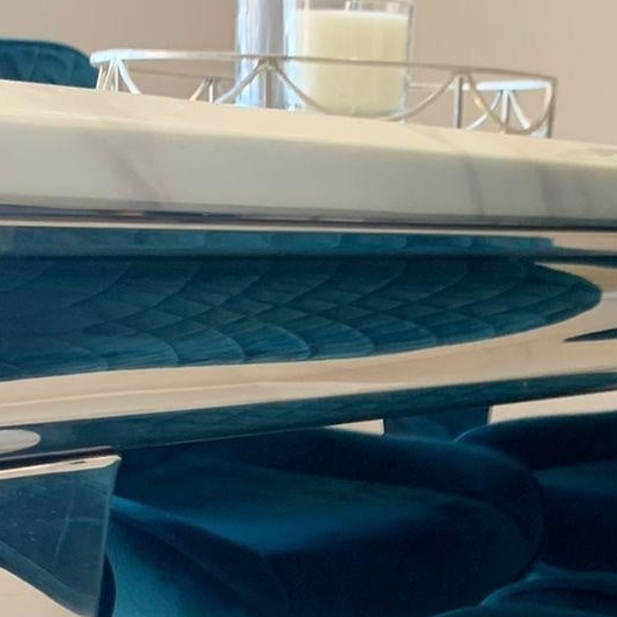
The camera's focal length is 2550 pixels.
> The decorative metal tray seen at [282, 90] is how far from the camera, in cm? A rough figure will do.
191cm
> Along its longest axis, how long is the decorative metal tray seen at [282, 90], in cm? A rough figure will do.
37cm
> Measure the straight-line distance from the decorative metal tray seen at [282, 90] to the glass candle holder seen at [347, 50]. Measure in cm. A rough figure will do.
8cm
